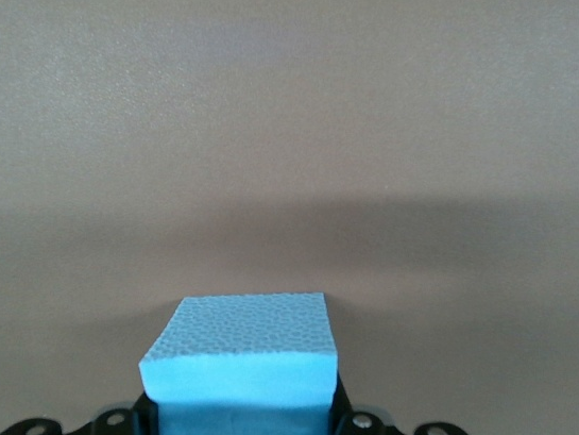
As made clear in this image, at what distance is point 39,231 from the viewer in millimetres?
165

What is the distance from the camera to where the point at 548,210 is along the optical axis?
17.2 centimetres

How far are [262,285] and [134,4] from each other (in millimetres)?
119

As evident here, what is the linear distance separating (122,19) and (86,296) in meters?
0.111

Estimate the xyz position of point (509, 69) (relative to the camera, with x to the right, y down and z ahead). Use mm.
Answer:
(86, -58, 164)

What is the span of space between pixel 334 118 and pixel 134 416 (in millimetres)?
124

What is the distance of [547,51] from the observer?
163mm

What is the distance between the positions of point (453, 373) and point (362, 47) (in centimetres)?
14.3

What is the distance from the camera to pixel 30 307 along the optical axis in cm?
16.9

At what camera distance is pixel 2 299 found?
0.168m

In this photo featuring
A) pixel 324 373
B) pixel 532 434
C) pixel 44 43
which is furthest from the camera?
pixel 532 434

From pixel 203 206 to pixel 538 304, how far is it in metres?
0.149

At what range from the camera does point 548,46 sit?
0.163m

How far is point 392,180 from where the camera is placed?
16.8 centimetres

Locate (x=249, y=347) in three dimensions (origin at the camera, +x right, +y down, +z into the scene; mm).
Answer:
(-12, 38, 118)

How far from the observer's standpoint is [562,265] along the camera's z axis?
0.576 ft

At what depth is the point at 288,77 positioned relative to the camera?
16.1 cm

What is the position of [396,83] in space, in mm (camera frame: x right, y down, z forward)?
(42, -52, 163)

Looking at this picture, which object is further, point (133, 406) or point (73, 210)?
point (73, 210)

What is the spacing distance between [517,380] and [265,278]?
123mm

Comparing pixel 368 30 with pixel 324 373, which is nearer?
pixel 324 373

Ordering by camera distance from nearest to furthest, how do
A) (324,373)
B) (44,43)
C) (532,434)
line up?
(324,373)
(44,43)
(532,434)

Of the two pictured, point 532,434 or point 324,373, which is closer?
point 324,373
